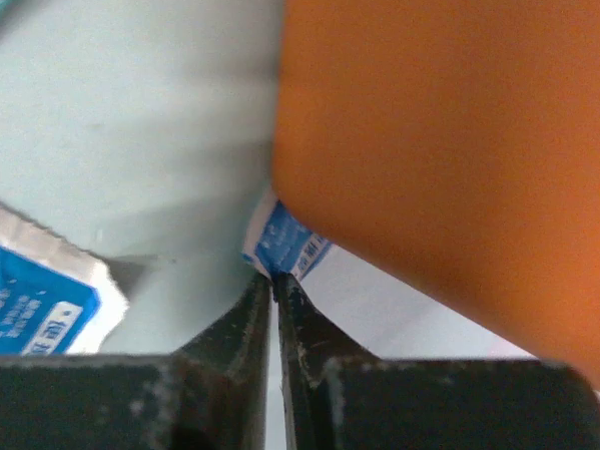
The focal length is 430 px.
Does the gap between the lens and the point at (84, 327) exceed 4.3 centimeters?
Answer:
yes
